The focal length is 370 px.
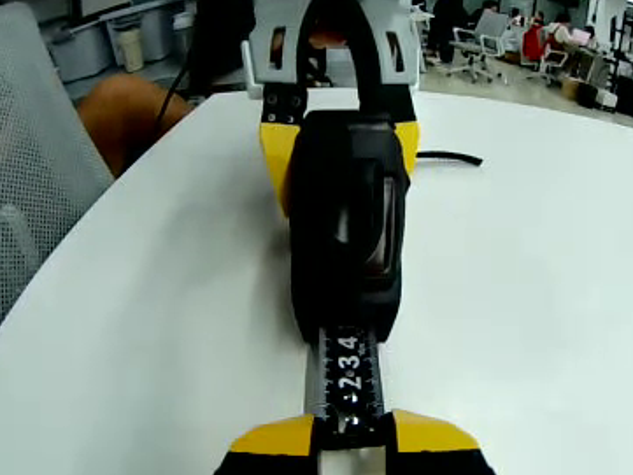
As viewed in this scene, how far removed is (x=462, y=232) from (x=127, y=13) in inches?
56.17

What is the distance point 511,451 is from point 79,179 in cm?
34.8

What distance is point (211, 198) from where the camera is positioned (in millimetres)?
266

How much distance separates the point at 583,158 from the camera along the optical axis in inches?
12.98

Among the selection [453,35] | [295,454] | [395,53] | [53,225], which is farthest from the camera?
[453,35]

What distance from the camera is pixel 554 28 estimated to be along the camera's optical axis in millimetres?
3413

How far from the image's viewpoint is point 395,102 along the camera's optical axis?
0.188 m

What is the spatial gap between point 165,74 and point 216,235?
99.9cm

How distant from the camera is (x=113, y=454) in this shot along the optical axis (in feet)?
0.375

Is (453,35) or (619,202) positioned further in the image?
(453,35)

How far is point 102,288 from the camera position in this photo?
7.54 inches

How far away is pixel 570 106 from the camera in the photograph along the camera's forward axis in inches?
120.41

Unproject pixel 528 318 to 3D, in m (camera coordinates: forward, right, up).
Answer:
(0.165, 0.108, -0.042)

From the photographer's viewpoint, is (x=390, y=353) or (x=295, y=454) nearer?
(x=295, y=454)

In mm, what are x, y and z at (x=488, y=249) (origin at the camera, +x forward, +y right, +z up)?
(211, 105, -8)

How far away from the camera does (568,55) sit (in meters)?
3.426

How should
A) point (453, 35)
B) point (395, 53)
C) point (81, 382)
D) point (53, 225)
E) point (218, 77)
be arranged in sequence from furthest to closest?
1. point (453, 35)
2. point (218, 77)
3. point (53, 225)
4. point (395, 53)
5. point (81, 382)

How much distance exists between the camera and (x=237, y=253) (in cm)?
21.4

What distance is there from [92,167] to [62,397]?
0.218 metres

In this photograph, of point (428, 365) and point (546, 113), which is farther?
point (546, 113)

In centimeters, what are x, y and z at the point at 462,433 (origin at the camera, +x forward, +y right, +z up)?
(8.3, 3.7, -5.3)

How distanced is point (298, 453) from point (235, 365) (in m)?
0.079

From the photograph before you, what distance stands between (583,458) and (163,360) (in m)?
0.187
